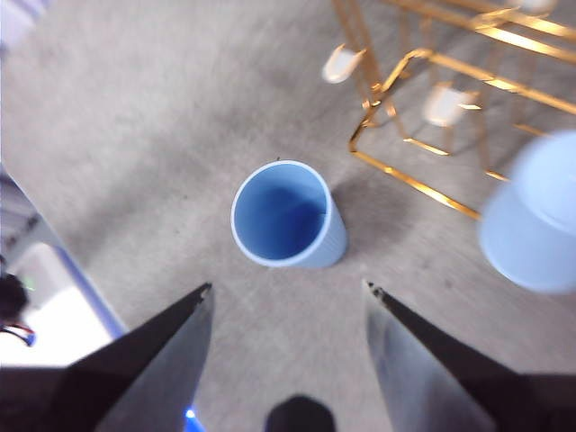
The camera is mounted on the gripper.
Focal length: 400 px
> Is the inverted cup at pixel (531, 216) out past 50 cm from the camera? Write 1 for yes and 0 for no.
0
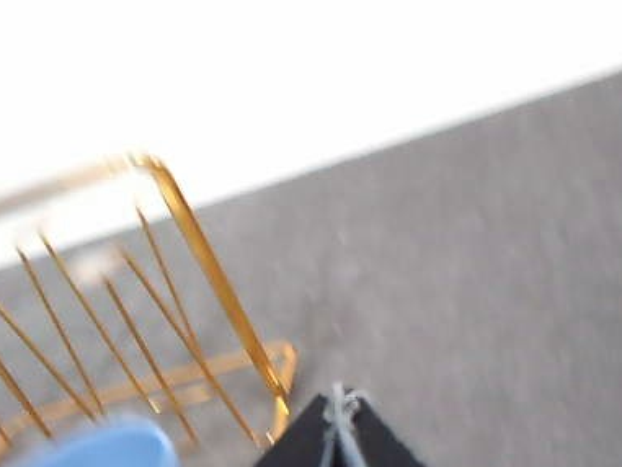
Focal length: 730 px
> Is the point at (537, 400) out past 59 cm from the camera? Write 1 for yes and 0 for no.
0
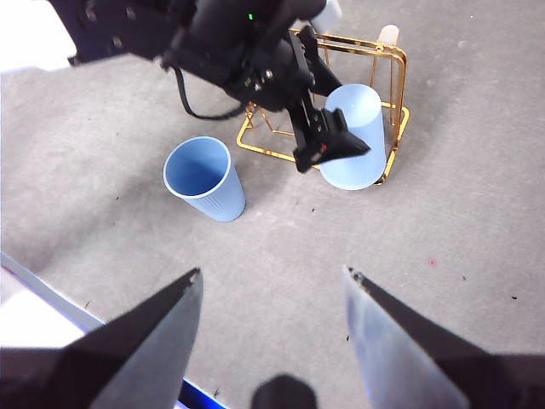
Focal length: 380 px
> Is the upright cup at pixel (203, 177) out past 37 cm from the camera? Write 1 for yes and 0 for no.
1
